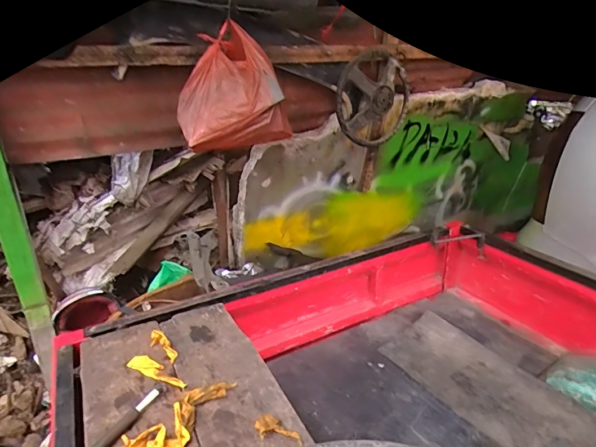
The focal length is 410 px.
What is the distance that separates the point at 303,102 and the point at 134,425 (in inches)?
54.38

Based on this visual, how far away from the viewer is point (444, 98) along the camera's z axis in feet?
6.310

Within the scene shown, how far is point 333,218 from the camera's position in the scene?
201.9cm

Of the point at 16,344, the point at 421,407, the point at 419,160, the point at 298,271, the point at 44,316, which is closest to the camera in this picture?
the point at 421,407

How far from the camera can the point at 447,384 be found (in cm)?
119.9

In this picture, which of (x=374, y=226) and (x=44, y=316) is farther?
(x=374, y=226)

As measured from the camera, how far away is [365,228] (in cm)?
213.6

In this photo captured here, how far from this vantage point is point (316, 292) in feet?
4.551

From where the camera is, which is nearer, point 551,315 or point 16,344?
point 551,315

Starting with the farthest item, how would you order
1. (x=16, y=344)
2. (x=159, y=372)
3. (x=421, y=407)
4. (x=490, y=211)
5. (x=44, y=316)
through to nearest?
1. (x=490, y=211)
2. (x=16, y=344)
3. (x=44, y=316)
4. (x=421, y=407)
5. (x=159, y=372)

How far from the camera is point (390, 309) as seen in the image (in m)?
1.531

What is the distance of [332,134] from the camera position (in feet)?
5.822

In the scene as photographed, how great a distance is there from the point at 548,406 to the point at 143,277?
1.636 metres

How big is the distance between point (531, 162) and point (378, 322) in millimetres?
1621

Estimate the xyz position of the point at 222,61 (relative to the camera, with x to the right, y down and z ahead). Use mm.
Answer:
(-236, -504, 1261)

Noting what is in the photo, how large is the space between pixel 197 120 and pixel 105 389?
2.715 feet

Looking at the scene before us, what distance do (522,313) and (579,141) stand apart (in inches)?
25.71

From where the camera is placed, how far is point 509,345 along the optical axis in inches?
51.79

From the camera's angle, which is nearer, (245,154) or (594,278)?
(594,278)

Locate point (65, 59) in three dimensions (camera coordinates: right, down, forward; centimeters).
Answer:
(-70.3, -49.4, 122.2)

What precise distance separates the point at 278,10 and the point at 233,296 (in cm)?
91.8

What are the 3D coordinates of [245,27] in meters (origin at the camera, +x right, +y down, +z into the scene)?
(-0.175, -0.649, 1.344)

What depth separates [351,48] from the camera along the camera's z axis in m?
1.539
